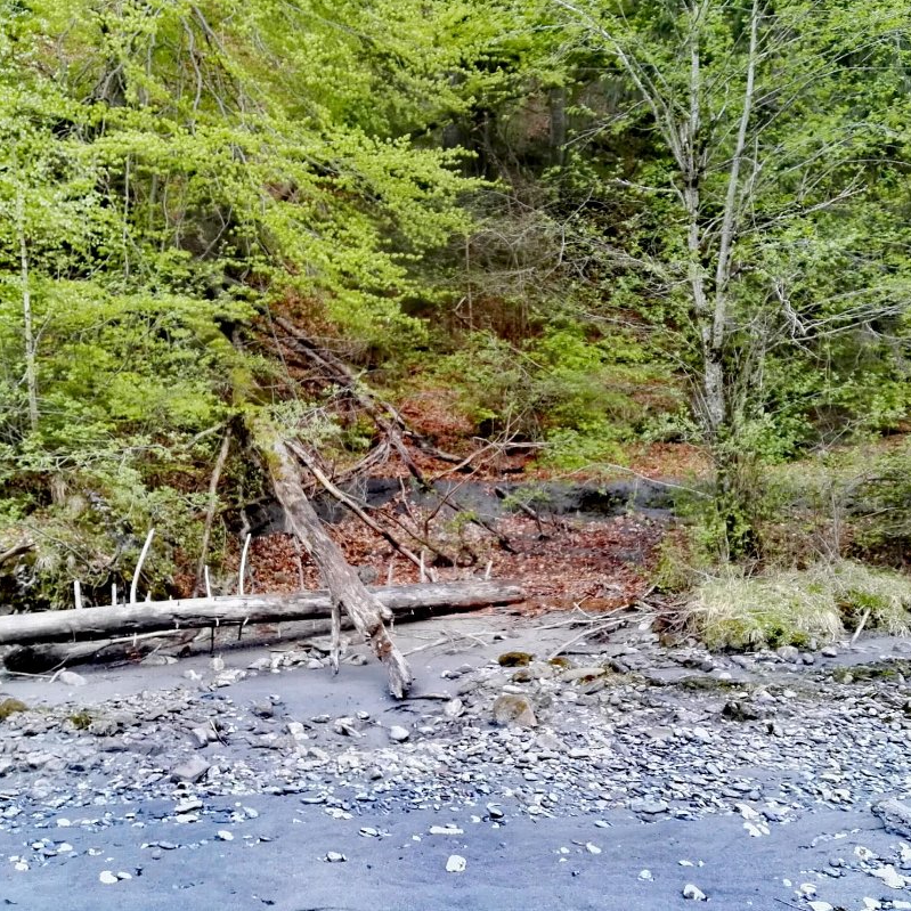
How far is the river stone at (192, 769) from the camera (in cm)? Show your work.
Endpoints: (171, 781), (210, 764)
Real size ≈ 25.6 cm
Size in pixels = sqrt((210 - 171)^2 + (781 - 764)^2) = 43 px
Focal length ≈ 800 px
Depth = focal length * real size / size in pixels = 800 * 25.6 / 43 = 476.3 cm
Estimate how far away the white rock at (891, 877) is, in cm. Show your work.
Endpoints: (874, 867), (905, 888)
Real size ≈ 17.2 cm
Size in pixels = sqrt((905 - 874)^2 + (888 - 867)^2) = 37 px
Depth = focal length * real size / size in pixels = 800 * 17.2 / 37 = 371.9 cm
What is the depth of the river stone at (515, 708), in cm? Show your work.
Endpoints: (491, 714), (536, 714)
Real size ≈ 31.4 cm
Size in pixels = 536 - 491 = 45 px
Depth = focal length * real size / size in pixels = 800 * 31.4 / 45 = 558.2 cm
